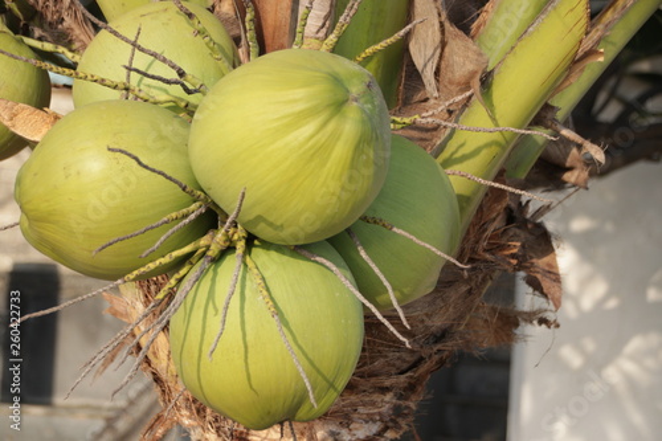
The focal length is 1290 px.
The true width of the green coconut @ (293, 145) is one hundred sixty-eight millimetres.
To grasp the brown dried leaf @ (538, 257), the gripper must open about forty-eight millimetres.
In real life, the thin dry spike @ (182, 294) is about two hundred fifteen millimetres long.
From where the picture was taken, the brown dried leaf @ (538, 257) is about one thousand five hundred sixty-five millimetres away.
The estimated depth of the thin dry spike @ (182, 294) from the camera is one thousand one hundred forty-two millimetres.
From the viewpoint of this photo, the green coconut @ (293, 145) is one thousand ninety millimetres away.
